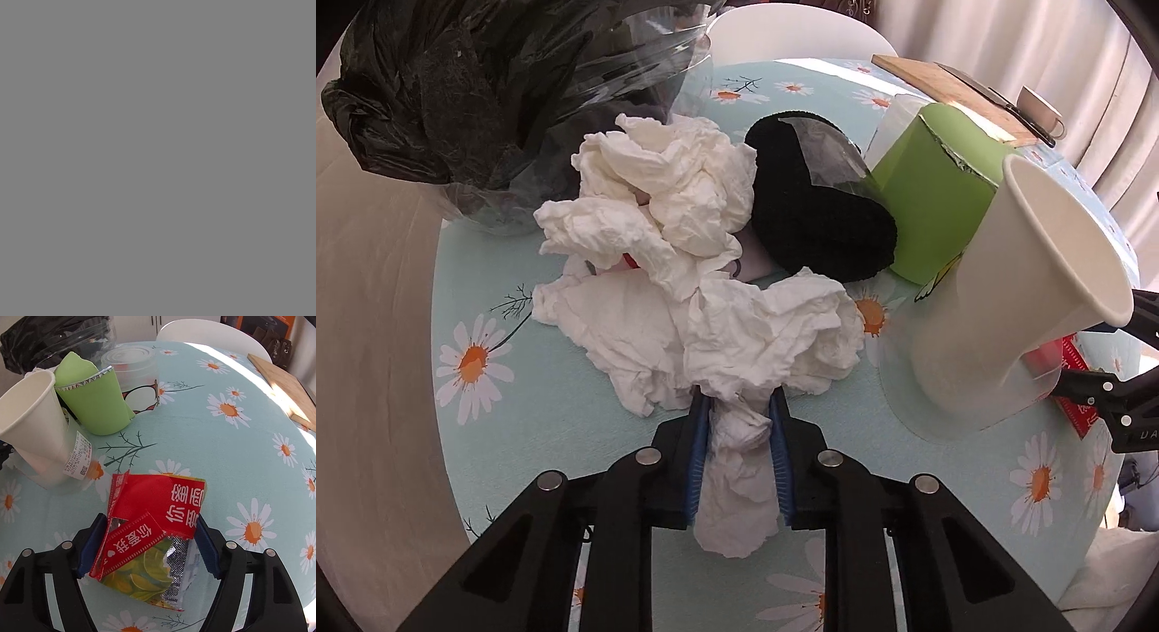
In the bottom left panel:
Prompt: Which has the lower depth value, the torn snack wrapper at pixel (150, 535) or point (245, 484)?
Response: The torn snack wrapper at pixel (150, 535), by the look of it.

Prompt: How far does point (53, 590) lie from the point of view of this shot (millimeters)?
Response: 91 millimeters, roughly.

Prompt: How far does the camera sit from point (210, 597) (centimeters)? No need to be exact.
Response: Close to 10 centimeters.

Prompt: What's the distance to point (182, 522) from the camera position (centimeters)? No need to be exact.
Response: About 10 centimeters.

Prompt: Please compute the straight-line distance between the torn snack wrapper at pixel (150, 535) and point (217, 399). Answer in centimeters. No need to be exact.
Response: Just about 19 centimeters.

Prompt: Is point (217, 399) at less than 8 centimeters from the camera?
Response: No.

